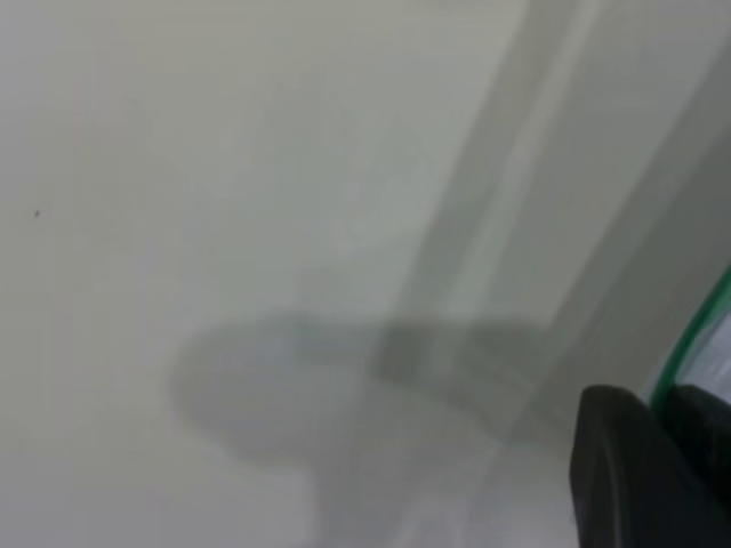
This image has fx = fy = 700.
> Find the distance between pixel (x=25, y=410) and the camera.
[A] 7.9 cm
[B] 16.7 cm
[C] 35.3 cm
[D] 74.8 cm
[B] 16.7 cm
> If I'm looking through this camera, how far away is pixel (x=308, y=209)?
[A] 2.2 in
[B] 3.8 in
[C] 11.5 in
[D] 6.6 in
[D] 6.6 in
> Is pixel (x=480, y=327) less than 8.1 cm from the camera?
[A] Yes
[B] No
[B] No
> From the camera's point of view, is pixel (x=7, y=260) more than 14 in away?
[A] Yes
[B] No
[B] No
